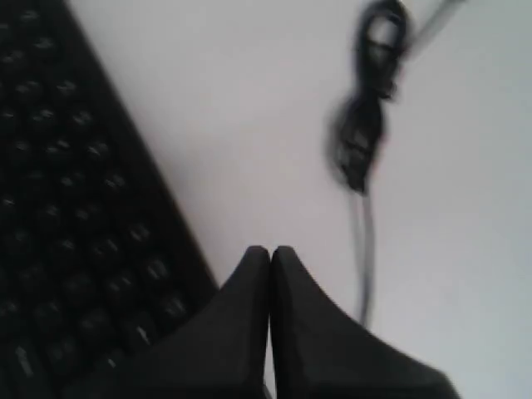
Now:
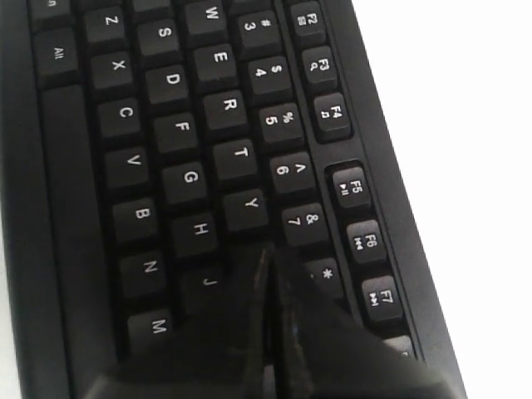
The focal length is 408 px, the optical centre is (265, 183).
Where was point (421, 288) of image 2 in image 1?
[131, 140]
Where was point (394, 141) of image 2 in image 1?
[119, 59]
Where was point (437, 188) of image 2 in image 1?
[151, 81]
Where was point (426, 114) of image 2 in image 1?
[138, 36]
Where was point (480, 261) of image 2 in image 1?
[182, 119]
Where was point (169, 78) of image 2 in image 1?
out of view
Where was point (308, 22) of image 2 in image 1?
out of view
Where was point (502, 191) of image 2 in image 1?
[191, 73]
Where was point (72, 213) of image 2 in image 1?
out of view
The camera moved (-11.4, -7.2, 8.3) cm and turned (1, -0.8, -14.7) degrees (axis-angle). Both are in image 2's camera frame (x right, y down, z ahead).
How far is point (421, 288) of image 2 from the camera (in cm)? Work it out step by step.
Match in image 1: (131, 140)
Lens distortion: small
With the camera's turn undone = (131, 140) rotated by (-1, 0.8, 14.7) degrees = (152, 116)
Parallax in x = 152 - 421 = -269 px
Pixels from centre = 152 - 265 = -113 px
Depth = (focal length * move right - pixels from centre * move ahead) / parallax = (408 * (-11.4) - (-113) * 8.3) / (-269) = (-4651.2 - (-937.9)) / (-269) = -3713.3 / (-269) = 13.8 cm
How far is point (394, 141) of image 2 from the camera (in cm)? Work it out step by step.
Match in image 1: (119, 59)
Lens distortion: small
With the camera's turn undone = (119, 59) rotated by (-1, 0.8, 14.7) degrees = (161, 35)
Parallax in x = 161 - 394 = -233 px
Pixels from centre = 161 - 265 = -104 px
Depth = (focal length * move right - pixels from centre * move ahead) / parallax = (408 * (-11.4) - (-104) * 8.3) / (-233) = (-4651.2 - (-863.2)) / (-233) = -3788 / (-233) = 16.3 cm
